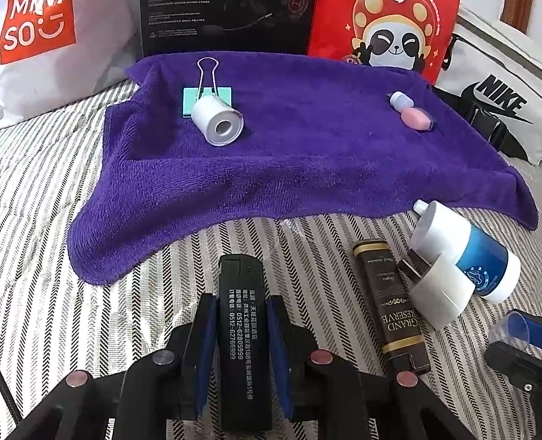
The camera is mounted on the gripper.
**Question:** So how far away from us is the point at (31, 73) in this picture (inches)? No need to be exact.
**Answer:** 7

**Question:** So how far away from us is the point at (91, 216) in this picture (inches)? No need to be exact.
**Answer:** 5

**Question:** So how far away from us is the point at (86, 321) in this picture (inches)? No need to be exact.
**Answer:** 4

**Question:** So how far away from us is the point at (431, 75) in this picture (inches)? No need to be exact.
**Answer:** 14

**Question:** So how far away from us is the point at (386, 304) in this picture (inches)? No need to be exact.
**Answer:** 5

